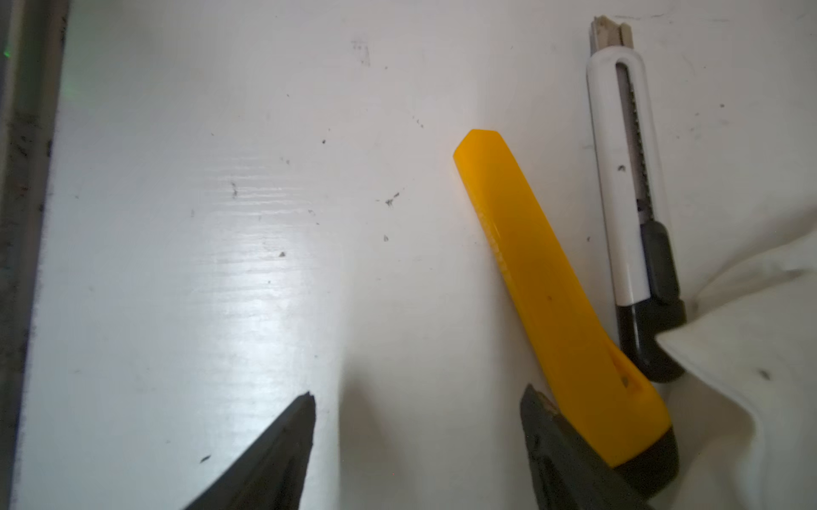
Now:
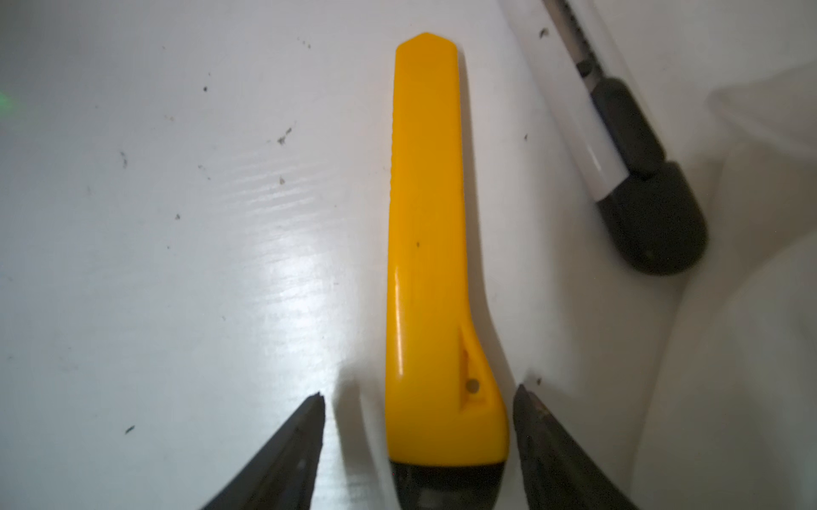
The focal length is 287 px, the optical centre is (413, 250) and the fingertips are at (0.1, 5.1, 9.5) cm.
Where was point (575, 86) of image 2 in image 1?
[632, 215]
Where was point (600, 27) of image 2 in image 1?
[660, 180]
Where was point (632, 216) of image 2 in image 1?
[641, 327]
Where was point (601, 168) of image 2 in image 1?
[631, 284]
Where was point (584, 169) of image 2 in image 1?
[617, 279]
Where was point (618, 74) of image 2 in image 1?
[663, 221]
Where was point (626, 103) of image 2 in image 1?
[663, 244]
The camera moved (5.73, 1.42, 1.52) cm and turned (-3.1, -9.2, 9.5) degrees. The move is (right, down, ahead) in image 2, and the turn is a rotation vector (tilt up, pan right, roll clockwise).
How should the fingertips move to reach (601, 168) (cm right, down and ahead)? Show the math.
Same point in image 1: (631, 284)
Lens distortion: small
Corrected for the turn = (631, 284) rotated by (3.1, 9.2, -9.5) degrees = (716, 226)
Disparity in x = 716 - 601 = 115 px
Pixels from centre = 716 - 413 = 303 px
Depth = (focal length * move right - pixels from centre * move ahead) / disparity = (287 * 5.73 - 303 * 1.52) / 115 = (1644.51 - 460.56) / 115 = 1183.95 / 115 = 10.3 cm
Right of the camera: about 6.7 cm
Down from the camera: about -2.7 cm
From the fingertips = (right, down, depth) - fingertips = (6.7, -2.7, 10.3) - (0.1, 5.1, 9.5) = (6.6, -7.8, 0.8) cm
If I closed now, would that point be between the fingertips? no
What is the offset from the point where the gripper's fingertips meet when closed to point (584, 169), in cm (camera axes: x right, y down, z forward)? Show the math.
Same point in image 1: (617, 279)
Lens distortion: small
Corrected for the turn = (617, 279) rotated by (3.1, 9.2, -9.5) degrees = (697, 223)
Disparity in x = 697 - 584 = 113 px
Pixels from centre = 697 - 413 = 284 px
Depth = (focal length * move right - pixels from centre * move ahead) / disparity = (287 * 5.73 - 284 * 1.52) / 113 = (1644.51 - 431.68) / 113 = 1212.83 / 113 = 10.7 cm
Right of the camera: about 6.4 cm
Down from the camera: about -2.8 cm
From the fingertips = (right, down, depth) - fingertips = (6.4, -2.8, 10.7) - (0.1, 5.1, 9.5) = (6.3, -7.9, 1.2) cm
If I closed now, would that point be between the fingertips? no
